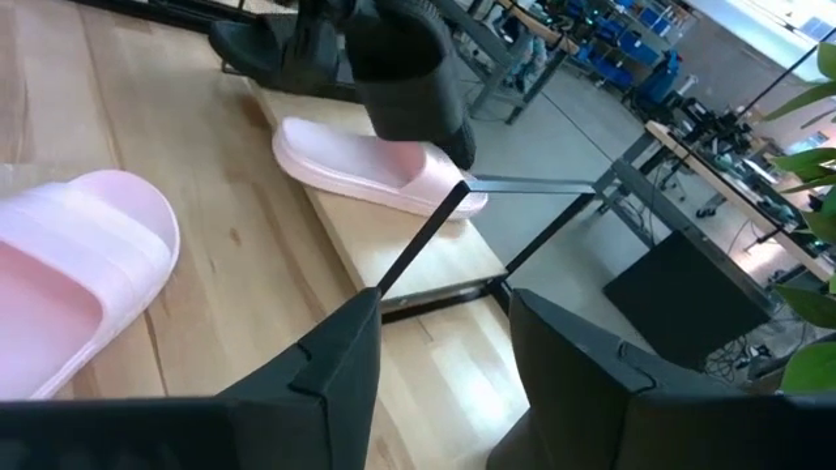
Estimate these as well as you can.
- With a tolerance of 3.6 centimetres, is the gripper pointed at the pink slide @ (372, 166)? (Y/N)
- N.
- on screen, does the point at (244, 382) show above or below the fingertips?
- Below.
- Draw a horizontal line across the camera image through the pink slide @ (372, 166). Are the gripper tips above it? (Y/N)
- N.
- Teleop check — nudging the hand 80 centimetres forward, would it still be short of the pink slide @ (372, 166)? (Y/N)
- N.
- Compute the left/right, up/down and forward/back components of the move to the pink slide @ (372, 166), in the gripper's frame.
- Left 5.6 centimetres, down 3.7 centimetres, forward 34.7 centimetres.
